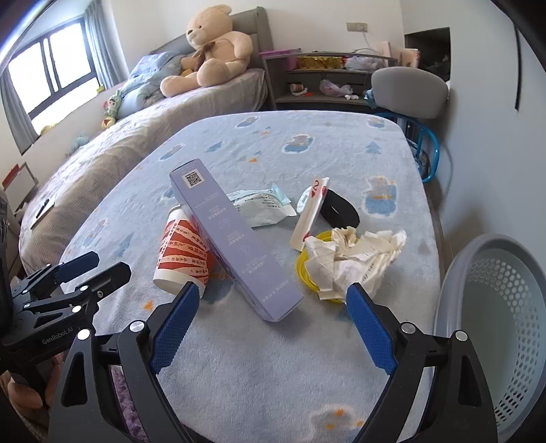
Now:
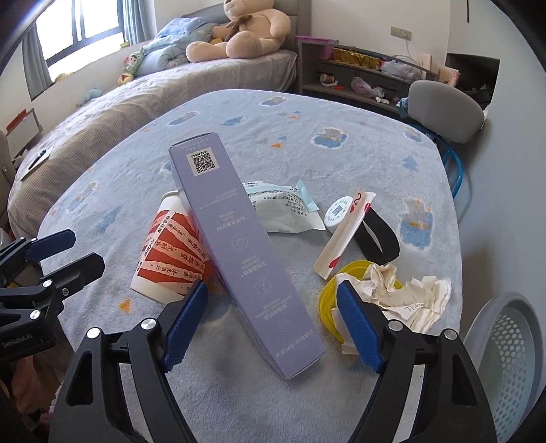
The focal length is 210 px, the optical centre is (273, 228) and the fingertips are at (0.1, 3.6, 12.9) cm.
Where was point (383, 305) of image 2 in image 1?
[346, 256]
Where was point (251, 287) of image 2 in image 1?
[237, 251]
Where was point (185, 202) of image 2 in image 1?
[186, 211]
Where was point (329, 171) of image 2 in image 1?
[299, 171]
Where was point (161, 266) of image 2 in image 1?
[175, 257]
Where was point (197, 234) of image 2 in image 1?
[197, 230]
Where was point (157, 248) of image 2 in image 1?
[171, 246]
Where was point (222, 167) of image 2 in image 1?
[206, 180]
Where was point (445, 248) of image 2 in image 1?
[411, 210]
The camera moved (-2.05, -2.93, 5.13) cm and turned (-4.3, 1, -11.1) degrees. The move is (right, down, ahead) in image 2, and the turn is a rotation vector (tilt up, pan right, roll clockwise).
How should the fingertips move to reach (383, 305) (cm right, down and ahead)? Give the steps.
Match in image 1: (346, 256)
Lens distortion: too large to triangulate
Estimated depth: about 11.7 cm
Right of the camera: about 7.2 cm
Down from the camera: about 5.1 cm
From the fingertips = (right, down, depth) - fingertips = (7.2, 5.1, 11.7) - (0.1, 3.6, 12.9) = (7.1, 1.5, -1.2) cm
Would the fingertips close on that exact spot? no
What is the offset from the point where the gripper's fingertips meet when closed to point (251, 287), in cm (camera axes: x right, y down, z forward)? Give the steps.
Match in image 1: (237, 251)
Lens distortion: small
Corrected for the turn = (237, 251) rotated by (4.3, -1, 11.1) degrees = (231, 228)
Parallax in y = 228 - 287 = -59 px
Pixels from centre = 228 - 228 = 0 px
Depth = (focal length * move down - pixels from centre * move ahead) / parallax = (210 * (-2.93) - 0 * 5.13) / (-59) = (-615.3 - 0) / (-59) = -615.3 / (-59) = 10.4 cm
Right of the camera = (x - centre x) * depth / focal length = (251 - 273) * 10.4 / 210 = -1.1 cm
Down from the camera = (y - centre y) * depth / focal length = (287 - 228) * 10.4 / 210 = 2.9 cm
From the fingertips = (right, down, depth) - fingertips = (-1.1, 2.9, 10.4) - (0.1, 3.6, 12.9) = (-1.2, -0.7, -2.5) cm
Would the fingertips close on that exact spot? maybe
